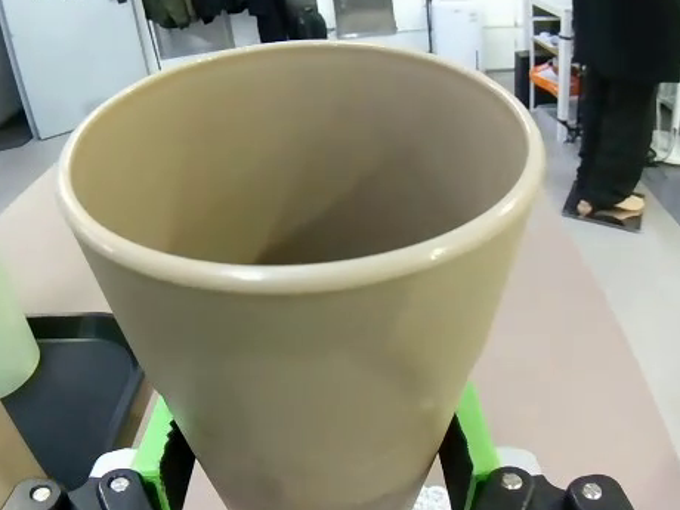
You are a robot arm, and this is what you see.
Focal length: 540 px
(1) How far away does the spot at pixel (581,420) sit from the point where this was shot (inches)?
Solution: approx. 9.7 inches
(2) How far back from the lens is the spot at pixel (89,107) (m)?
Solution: approx. 3.799 metres
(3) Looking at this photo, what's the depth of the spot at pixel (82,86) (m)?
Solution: approx. 3.696 metres
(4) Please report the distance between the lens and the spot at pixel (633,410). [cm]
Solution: approx. 24.5 centimetres
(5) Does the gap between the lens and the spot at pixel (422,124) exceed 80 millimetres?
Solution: yes
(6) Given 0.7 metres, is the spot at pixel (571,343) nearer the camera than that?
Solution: yes
